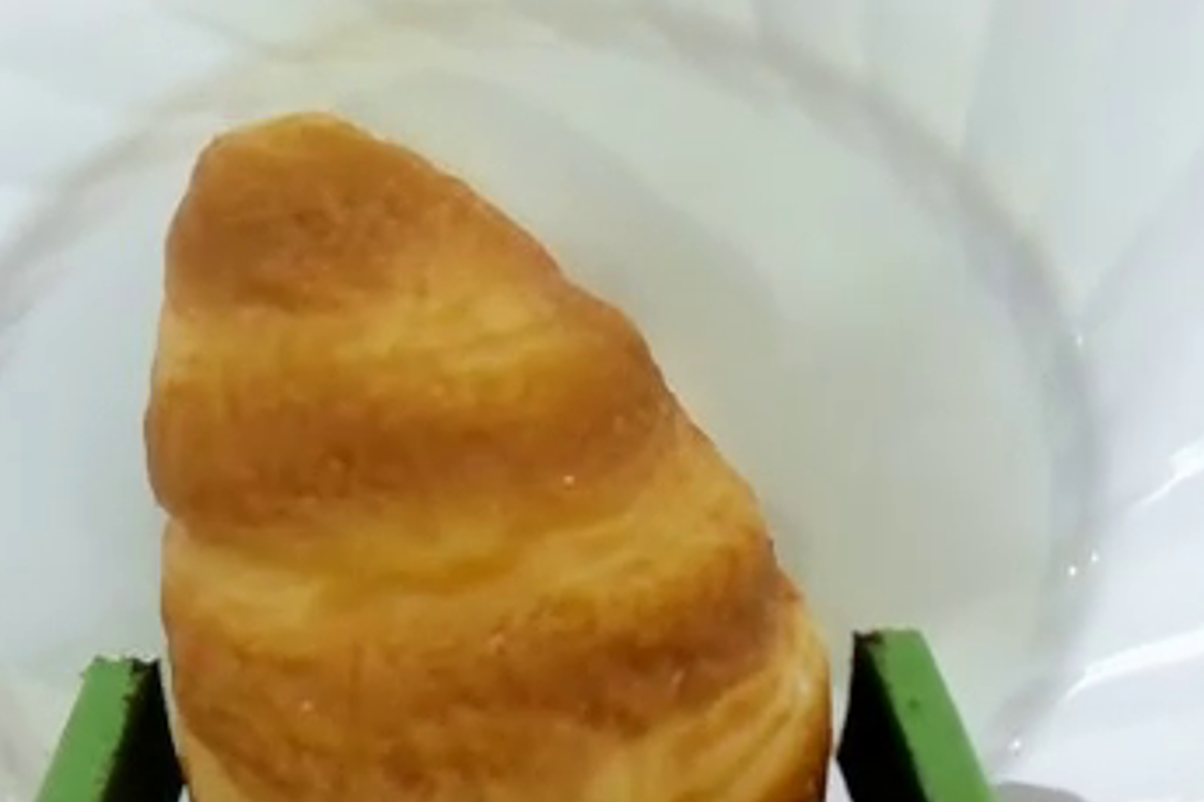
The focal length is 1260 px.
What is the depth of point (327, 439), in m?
0.107
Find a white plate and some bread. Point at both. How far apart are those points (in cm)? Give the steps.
White plate: at (1072, 99), depth ≈ 11.9 cm
Bread: at (460, 642), depth ≈ 10.7 cm
Difference in the image plane ≈ 8.2 cm
Depth difference = 11.9 - 10.7 = 1.2 cm
Distance = √(difference in the image plane² + depth difference²) = √(8.2² + 1.2²) = 8.3 cm
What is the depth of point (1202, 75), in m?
0.115
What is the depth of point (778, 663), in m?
0.118
